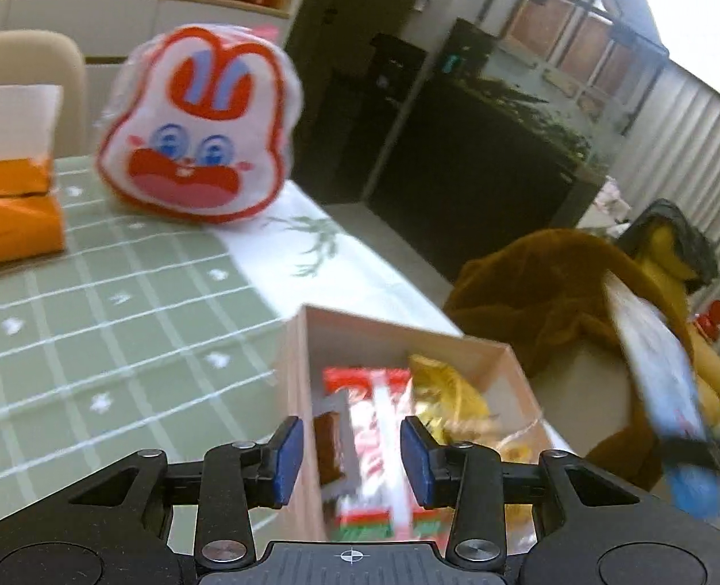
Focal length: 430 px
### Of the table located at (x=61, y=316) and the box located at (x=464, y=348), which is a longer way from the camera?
It would be the box.

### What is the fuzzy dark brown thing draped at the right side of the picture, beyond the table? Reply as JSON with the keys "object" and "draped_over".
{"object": "brown fuzzy cloth or garment", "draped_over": "what looks like a chair"}

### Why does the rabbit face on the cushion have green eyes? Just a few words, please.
Its eyes are actually blue.

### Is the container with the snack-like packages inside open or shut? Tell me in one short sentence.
It is open at the top, with its contents showing.

